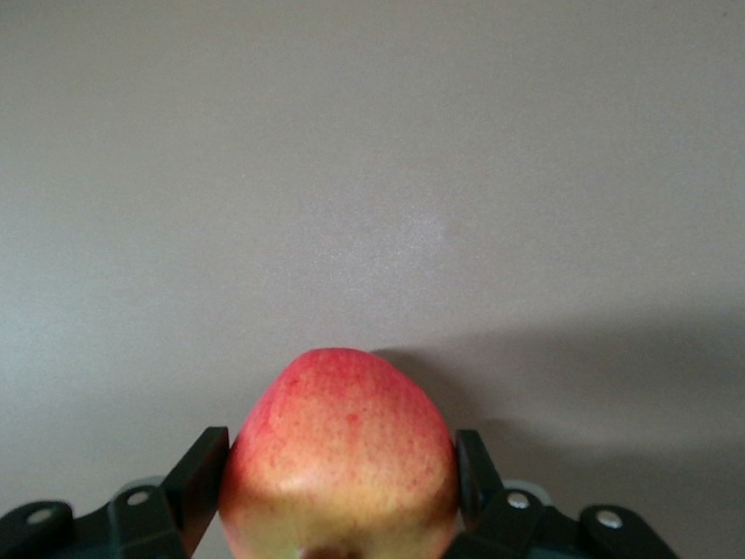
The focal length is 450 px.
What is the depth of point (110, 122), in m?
0.241
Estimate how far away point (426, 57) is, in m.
0.188
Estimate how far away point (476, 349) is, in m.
0.177
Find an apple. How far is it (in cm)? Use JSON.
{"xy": [342, 471], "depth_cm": 11.8}
